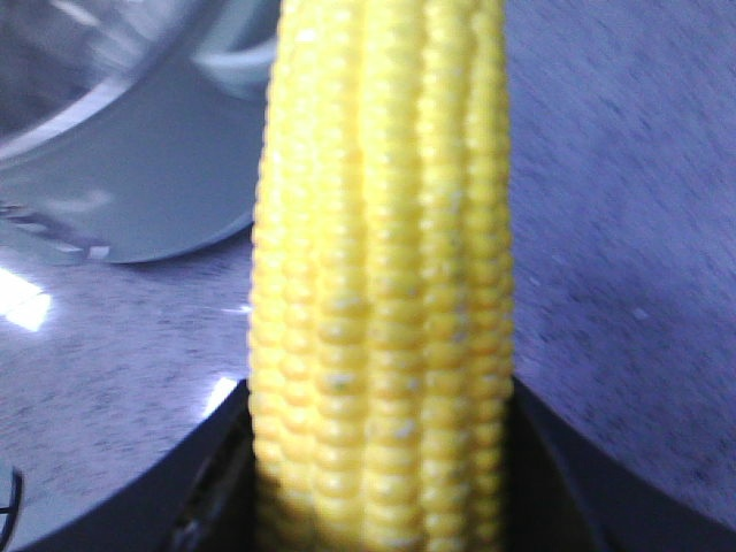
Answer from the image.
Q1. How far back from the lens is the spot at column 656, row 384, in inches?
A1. Around 10.2 inches.

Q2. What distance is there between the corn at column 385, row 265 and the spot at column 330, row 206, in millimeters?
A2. Around 12 millimeters.

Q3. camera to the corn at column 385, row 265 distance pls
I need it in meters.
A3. Around 0.081 meters.

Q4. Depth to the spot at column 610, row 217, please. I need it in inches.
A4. Around 11.1 inches.

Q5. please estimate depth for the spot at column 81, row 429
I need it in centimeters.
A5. Around 31.6 centimeters.

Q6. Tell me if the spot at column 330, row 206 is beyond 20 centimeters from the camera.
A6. No.

